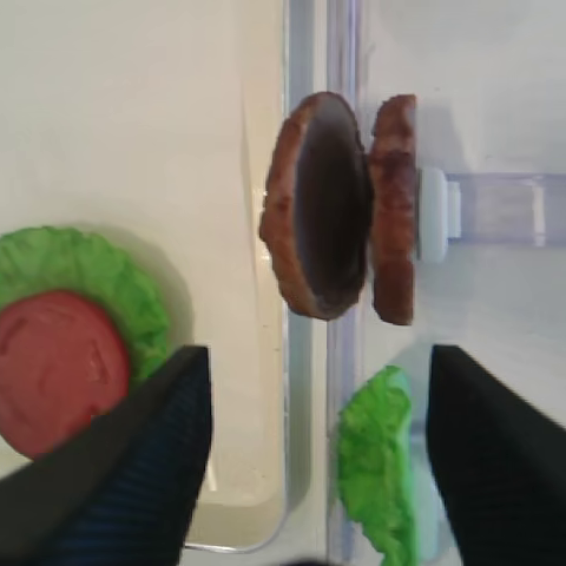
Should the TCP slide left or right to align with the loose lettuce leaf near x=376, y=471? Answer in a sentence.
To center on the loose lettuce leaf near x=376, y=471, the arm must translate right.

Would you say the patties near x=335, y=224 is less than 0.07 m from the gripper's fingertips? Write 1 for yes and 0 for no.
0

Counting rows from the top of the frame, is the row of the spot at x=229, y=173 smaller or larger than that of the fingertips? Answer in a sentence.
The row number is smaller for the spot at x=229, y=173.

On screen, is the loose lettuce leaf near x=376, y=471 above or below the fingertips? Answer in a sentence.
In the 2D image, the loose lettuce leaf near x=376, y=471 is below the fingertips.

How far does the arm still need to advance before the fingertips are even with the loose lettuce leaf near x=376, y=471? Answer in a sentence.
Depth-wise, along the approach, the loose lettuce leaf near x=376, y=471 lies in front of the fingers by 0.124 m.

